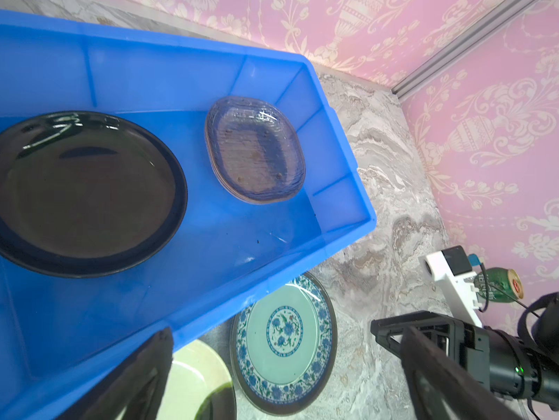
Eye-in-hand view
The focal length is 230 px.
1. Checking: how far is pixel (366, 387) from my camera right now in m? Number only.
0.344
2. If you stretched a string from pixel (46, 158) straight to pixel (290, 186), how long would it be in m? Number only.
0.253
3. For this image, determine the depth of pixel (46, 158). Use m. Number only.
0.210
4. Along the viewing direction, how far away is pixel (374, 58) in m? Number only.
0.567
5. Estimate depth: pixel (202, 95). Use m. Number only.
0.297
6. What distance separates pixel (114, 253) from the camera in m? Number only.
0.210
